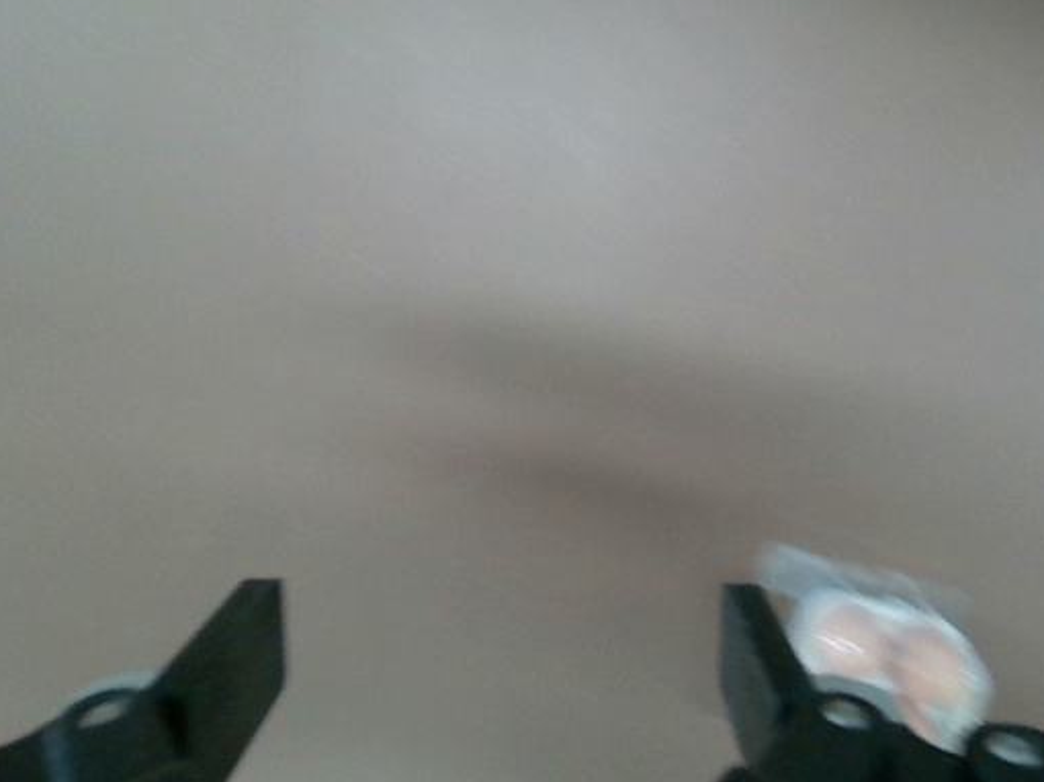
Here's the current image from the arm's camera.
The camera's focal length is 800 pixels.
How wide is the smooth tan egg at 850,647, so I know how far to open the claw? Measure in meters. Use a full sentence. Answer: The span of the smooth tan egg at 850,647 from edge to edge is 0.043 meters.
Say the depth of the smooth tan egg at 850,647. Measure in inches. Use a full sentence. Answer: From where the picture was taken, the smooth tan egg at 850,647 is about 18.1 inches away.
